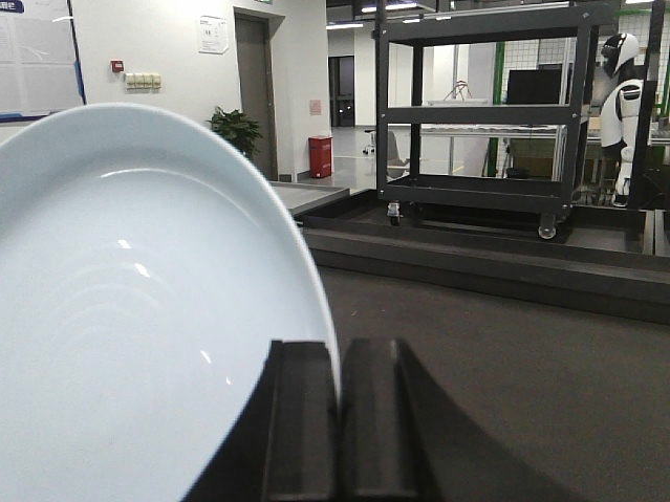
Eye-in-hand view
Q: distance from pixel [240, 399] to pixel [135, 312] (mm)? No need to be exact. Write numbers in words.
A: Forty-three millimetres.
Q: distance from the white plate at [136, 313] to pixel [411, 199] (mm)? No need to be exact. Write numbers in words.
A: One thousand six hundred eighty-two millimetres.
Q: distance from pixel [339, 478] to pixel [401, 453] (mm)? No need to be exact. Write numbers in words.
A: Eleven millimetres.
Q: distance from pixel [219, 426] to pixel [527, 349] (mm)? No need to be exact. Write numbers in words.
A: Seven hundred eighty-seven millimetres.
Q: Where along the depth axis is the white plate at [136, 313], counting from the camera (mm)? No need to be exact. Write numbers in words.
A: One hundred sixty-four millimetres.
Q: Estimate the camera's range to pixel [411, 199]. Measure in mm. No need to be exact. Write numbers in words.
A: One thousand eight hundred two millimetres.
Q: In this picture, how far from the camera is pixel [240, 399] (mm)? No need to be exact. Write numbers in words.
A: One hundred fifty-seven millimetres.
